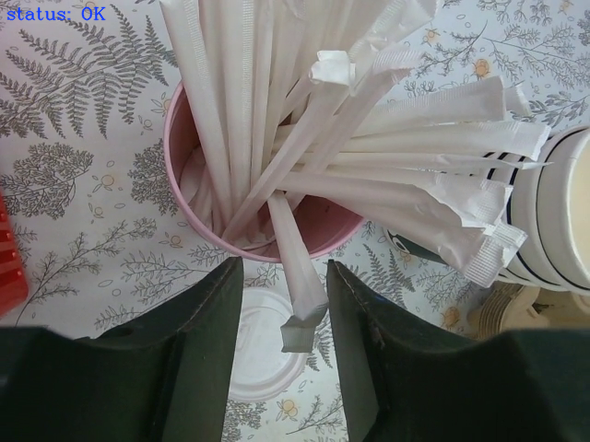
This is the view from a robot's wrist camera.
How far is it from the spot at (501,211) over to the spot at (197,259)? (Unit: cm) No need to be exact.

24

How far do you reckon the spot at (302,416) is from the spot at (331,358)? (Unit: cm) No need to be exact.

6

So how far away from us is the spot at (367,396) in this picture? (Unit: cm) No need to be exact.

7

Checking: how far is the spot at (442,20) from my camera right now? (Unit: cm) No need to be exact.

37

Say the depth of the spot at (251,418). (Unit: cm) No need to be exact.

31

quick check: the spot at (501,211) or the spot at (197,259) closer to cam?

spot at (501,211)

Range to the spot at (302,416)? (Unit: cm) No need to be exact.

32

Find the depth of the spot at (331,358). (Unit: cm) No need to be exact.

33

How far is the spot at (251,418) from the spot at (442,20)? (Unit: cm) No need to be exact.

43

